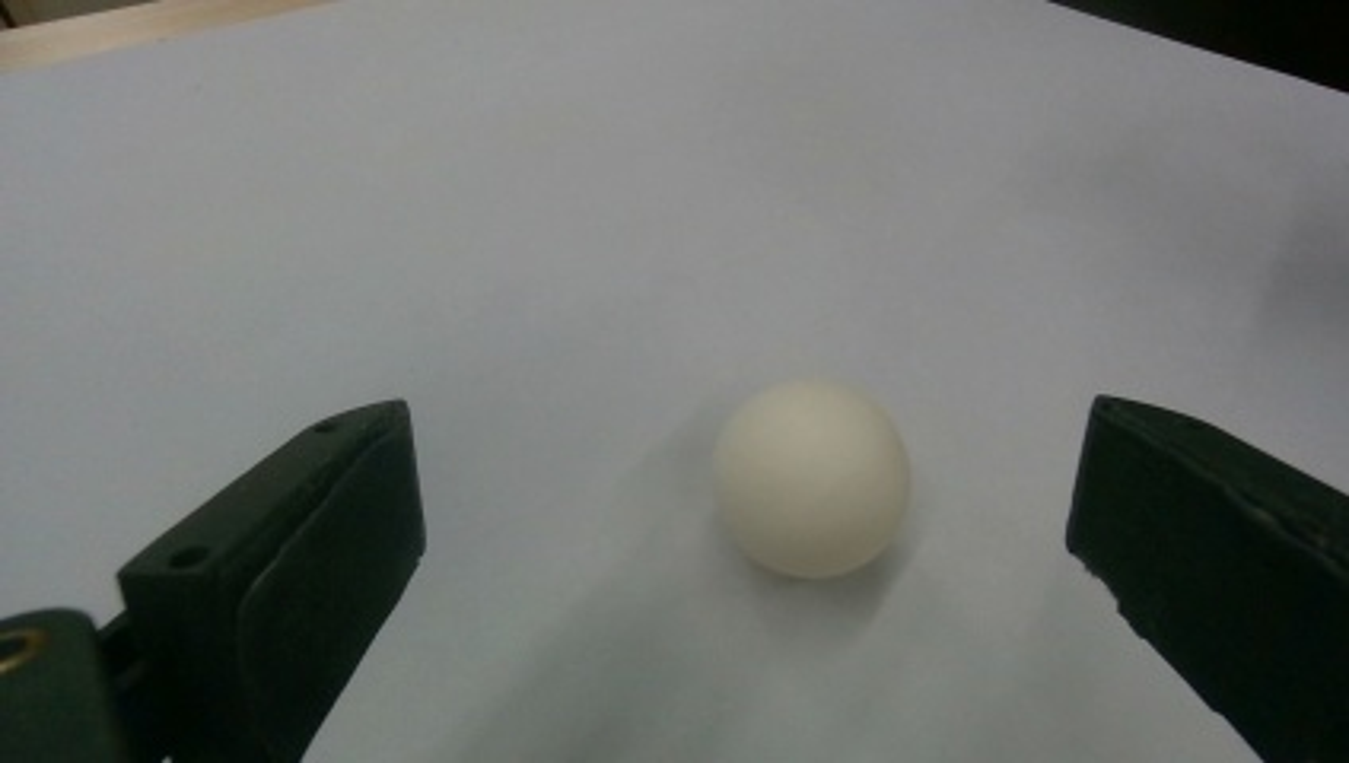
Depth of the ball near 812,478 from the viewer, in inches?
roughly 4.8 inches
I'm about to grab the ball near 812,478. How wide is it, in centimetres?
roughly 3.6 centimetres
